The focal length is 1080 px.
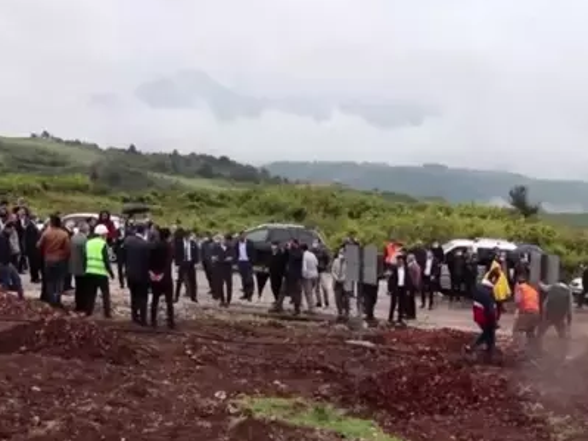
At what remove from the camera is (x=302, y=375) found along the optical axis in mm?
15642

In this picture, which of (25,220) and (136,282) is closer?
(136,282)

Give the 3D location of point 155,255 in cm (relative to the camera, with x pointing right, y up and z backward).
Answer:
(-233, -59, -1814)

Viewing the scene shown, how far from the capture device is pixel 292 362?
16458 millimetres

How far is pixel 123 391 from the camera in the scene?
43.4 feet

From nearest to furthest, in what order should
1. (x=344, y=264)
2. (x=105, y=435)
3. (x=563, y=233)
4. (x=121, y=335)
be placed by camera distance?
(x=105, y=435) < (x=121, y=335) < (x=344, y=264) < (x=563, y=233)

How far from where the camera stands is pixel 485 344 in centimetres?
1817

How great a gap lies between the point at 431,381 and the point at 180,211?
46.4 metres

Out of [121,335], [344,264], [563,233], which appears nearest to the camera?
[121,335]

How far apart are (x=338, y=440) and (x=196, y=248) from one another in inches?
483

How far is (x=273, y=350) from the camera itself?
1750 centimetres

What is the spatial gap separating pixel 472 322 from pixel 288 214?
3497 centimetres

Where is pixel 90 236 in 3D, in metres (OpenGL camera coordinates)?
(-3.50, -0.28, -18.60)

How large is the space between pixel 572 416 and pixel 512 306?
41.3 feet

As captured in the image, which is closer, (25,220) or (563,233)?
(25,220)

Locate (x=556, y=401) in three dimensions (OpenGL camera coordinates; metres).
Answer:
(3.73, -2.58, -15.22)

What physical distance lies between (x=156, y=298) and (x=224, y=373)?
3478 millimetres

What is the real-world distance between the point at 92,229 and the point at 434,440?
10.2 m

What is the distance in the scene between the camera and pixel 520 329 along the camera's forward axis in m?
18.9

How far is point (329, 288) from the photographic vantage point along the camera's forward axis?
28377mm

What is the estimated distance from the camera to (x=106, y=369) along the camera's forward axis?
1429cm

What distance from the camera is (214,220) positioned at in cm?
5495

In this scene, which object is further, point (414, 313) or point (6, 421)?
point (414, 313)
